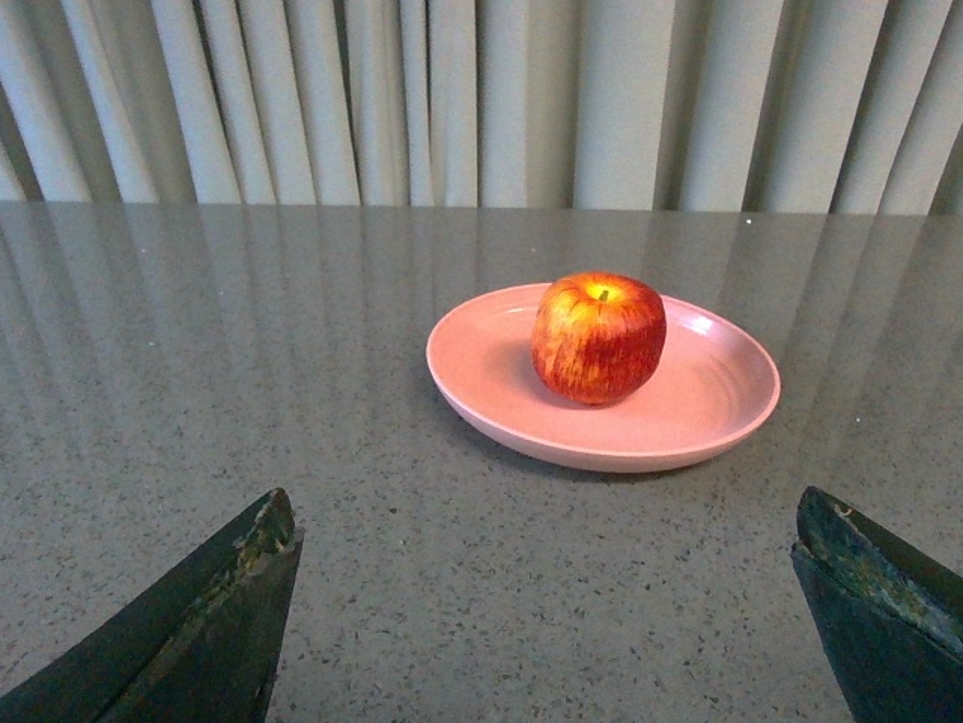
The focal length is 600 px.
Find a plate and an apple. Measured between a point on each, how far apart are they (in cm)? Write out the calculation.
Plate: pixel (710, 392), depth ≈ 34.2 cm
Apple: pixel (599, 320), depth ≈ 29.3 cm
Offset in the image plane ≈ 8.2 cm
Depth offset = 34.2 - 29.3 = 4.9 cm
Straight-line distance = sqrt(offset in the image plane^2 + depth offset^2) = sqrt(8.2^2 + 4.9^2) = 9.6 cm
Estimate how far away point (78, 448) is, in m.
0.300
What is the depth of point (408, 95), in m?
0.648
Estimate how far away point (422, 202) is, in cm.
72.1
